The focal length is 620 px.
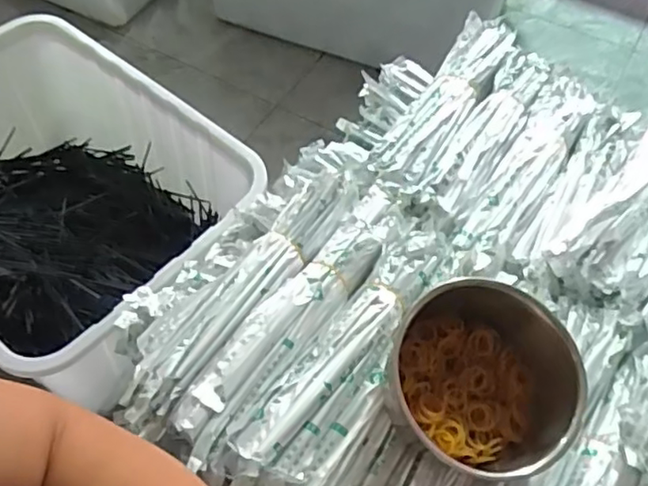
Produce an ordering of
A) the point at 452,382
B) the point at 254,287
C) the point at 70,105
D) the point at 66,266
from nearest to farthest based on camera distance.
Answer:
the point at 452,382 → the point at 254,287 → the point at 66,266 → the point at 70,105

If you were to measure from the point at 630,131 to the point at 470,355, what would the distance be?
1.165 ft

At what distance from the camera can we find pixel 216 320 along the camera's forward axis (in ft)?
1.71

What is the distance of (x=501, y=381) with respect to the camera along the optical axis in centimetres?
49.1

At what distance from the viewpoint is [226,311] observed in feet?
1.73

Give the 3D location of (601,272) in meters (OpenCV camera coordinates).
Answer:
(0.236, 0.025, 0.547)

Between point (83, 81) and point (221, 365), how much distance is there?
994mm

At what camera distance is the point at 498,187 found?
2.032 feet

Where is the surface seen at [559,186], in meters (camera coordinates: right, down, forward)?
(0.235, -0.057, 0.639)

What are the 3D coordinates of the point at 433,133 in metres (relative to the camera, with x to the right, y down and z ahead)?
(0.112, -0.113, 0.648)

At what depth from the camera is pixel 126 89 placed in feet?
4.03

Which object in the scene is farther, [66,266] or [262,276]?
[66,266]

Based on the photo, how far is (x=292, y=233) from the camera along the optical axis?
575 millimetres

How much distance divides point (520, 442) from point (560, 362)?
6.8 centimetres

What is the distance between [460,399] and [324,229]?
0.656 ft

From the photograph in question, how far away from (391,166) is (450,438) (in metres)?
0.27

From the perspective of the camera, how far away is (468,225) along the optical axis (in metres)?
0.59

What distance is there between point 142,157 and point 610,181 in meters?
1.01

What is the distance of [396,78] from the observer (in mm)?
737

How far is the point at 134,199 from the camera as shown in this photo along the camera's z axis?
1.31 m

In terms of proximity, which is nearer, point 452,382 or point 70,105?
point 452,382

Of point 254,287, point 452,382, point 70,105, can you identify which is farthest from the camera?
point 70,105

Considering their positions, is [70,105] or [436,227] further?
[70,105]
